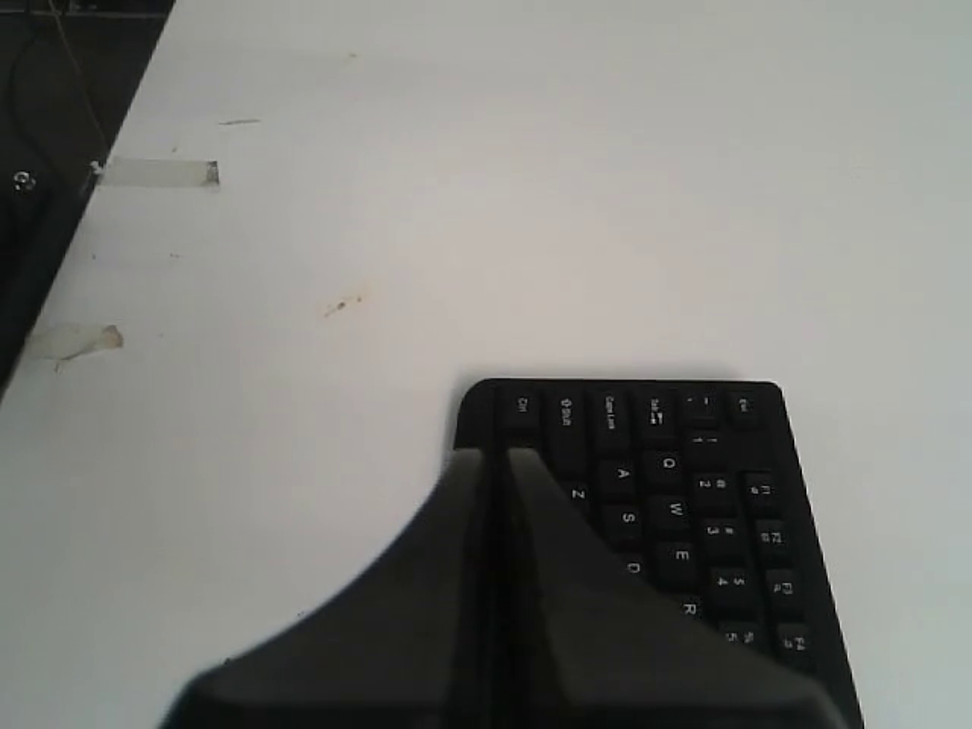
fingertips—the keyboard at pixel (679,471) distance? [cm] -> 19.9
Is it a move to the right to line the TCP up with the key at pixel (565,406)? Reply YES or NO. -> YES.
